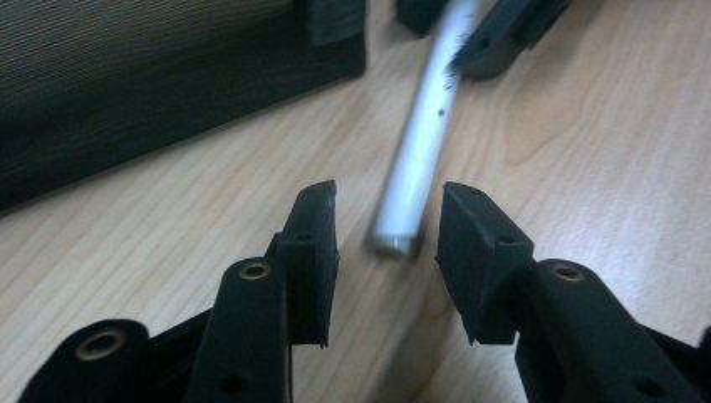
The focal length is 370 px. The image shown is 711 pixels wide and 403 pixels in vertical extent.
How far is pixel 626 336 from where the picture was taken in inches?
1.92

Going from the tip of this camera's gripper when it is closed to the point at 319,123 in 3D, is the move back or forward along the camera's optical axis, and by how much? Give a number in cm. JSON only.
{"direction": "forward", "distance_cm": 2.0}

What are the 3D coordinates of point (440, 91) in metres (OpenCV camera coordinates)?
(0.030, -0.039, 0.128)

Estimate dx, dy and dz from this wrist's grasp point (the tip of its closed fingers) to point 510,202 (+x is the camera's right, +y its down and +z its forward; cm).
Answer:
(3.9, -0.7, 0.1)

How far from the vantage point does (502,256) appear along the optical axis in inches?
2.58

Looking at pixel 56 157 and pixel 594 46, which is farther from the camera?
pixel 594 46

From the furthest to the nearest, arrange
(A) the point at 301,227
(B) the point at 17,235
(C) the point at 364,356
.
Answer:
(B) the point at 17,235 → (C) the point at 364,356 → (A) the point at 301,227

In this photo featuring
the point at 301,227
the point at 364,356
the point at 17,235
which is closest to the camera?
the point at 301,227

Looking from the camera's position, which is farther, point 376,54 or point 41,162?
point 376,54

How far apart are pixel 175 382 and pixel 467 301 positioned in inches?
2.22

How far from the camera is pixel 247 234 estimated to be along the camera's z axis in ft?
0.385

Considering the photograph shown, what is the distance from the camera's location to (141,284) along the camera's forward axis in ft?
0.370

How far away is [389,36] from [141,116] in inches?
3.87

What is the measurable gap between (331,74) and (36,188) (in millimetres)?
110

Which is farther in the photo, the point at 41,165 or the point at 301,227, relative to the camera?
the point at 41,165

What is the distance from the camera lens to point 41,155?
0.375ft

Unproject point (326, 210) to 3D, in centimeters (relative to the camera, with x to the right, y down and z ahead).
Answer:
(-0.7, 0.2, 8.7)

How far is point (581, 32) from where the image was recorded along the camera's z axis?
142 mm

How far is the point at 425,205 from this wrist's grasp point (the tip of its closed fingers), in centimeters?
1.4

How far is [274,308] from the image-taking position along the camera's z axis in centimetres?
6.3

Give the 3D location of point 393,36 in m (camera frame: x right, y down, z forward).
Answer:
(0.015, -0.068, 0.149)

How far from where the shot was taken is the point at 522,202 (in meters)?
0.114

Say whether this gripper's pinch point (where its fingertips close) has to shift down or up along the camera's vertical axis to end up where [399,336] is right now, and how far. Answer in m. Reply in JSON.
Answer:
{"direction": "down", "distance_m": 0.030}

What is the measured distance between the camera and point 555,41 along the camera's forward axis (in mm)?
141

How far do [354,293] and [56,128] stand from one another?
0.102 m

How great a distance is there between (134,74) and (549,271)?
117 mm

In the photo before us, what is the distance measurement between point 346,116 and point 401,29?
4.9 cm
